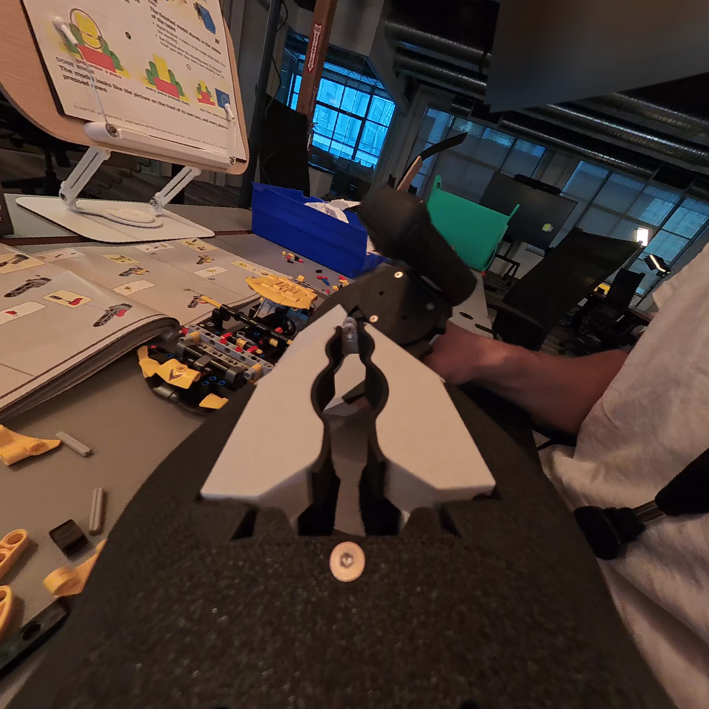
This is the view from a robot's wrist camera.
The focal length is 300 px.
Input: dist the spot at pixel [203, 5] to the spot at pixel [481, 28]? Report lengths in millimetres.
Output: 5796 millimetres
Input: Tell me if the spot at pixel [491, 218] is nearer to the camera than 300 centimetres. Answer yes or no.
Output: yes
